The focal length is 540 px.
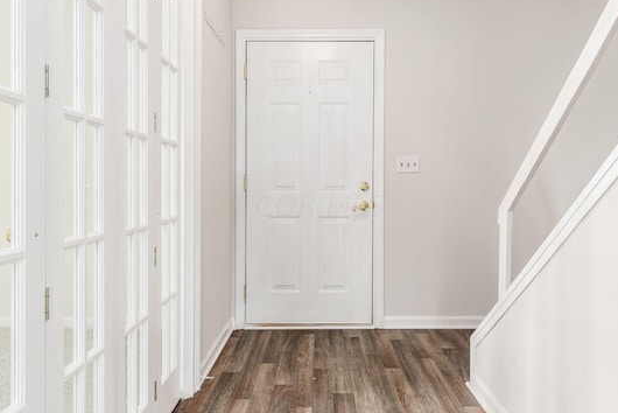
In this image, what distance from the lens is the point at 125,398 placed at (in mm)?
1834

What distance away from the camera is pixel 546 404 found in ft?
6.08

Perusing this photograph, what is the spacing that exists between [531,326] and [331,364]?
1335 millimetres

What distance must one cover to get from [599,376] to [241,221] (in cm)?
267

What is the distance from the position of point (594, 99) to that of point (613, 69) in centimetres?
24

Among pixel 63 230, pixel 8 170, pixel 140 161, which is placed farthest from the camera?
pixel 140 161

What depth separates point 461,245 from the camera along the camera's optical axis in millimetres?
3813

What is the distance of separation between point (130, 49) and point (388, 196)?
234 cm

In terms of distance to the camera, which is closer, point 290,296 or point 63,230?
point 63,230

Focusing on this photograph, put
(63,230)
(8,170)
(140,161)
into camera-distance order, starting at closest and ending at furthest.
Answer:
(8,170) → (63,230) → (140,161)

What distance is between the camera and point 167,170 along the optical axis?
2.35m

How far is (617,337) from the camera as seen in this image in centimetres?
142

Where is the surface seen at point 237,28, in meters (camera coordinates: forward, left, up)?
(3.77, 0.50, 1.25)

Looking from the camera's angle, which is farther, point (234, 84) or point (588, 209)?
point (234, 84)

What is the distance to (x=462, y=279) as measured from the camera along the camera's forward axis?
3.83 metres

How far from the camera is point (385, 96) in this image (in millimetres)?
3775

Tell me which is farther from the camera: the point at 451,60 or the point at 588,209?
the point at 451,60

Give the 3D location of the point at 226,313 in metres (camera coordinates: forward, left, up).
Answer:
(3.60, 0.55, -0.71)

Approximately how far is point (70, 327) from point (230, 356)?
6.17 ft

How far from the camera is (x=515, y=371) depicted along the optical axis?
7.06 feet

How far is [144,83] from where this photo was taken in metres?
1.99

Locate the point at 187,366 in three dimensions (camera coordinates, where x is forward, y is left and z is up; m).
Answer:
(2.56, 0.58, -0.76)

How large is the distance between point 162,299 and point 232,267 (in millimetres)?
1513
